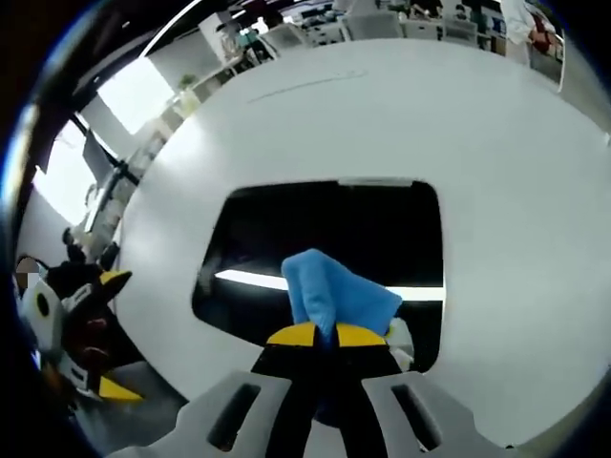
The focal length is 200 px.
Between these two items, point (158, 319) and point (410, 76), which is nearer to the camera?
point (158, 319)

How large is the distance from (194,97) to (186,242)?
3886mm

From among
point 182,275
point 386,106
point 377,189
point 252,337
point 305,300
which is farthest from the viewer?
point 386,106

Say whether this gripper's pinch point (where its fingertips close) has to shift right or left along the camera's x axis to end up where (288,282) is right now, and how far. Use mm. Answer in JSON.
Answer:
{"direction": "left", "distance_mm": 31}

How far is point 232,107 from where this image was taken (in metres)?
0.44

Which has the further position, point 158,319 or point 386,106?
point 386,106

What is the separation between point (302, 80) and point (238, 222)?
403mm

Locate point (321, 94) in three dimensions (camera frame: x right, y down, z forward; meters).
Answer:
(0.008, -0.255, 0.307)

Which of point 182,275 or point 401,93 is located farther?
point 401,93

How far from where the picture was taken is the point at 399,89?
10.09 inches

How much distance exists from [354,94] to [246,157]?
20.7 centimetres

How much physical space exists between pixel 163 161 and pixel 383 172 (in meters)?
0.61

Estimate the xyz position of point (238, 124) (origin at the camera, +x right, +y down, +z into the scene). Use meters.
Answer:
(-0.164, -0.227, 0.352)

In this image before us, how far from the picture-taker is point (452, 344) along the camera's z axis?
0.10 metres

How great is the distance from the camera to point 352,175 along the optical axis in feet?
0.64

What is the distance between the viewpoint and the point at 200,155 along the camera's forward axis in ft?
1.14

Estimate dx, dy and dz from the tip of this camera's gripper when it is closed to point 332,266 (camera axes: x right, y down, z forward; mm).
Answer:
(-1, -34, 4)

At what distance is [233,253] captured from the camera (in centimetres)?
18.8

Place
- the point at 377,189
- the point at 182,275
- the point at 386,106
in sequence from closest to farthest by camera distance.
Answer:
the point at 377,189 → the point at 182,275 → the point at 386,106

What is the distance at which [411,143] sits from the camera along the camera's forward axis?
19.2 cm

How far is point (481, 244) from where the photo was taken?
0.12 metres

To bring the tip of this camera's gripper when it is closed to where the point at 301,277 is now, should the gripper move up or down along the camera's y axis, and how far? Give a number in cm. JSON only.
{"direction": "up", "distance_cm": 2.7}

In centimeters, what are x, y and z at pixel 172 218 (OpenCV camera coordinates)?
(-24.0, -2.6, 27.2)

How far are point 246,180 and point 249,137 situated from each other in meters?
0.11

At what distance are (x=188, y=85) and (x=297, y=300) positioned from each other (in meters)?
4.36

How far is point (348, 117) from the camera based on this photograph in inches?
9.65

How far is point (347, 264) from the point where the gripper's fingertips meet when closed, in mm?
40
